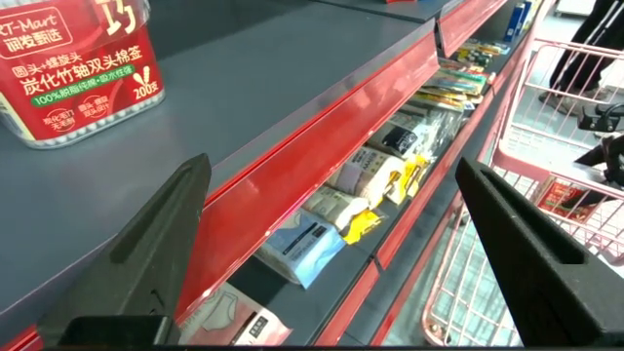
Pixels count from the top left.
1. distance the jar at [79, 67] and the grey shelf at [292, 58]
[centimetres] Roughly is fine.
14
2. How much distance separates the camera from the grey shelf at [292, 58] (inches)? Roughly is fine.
10
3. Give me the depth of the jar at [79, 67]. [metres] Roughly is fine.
0.16
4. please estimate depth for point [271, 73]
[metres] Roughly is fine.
0.24
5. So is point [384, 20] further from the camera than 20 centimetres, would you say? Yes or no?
yes
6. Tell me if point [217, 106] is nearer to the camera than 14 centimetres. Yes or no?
no
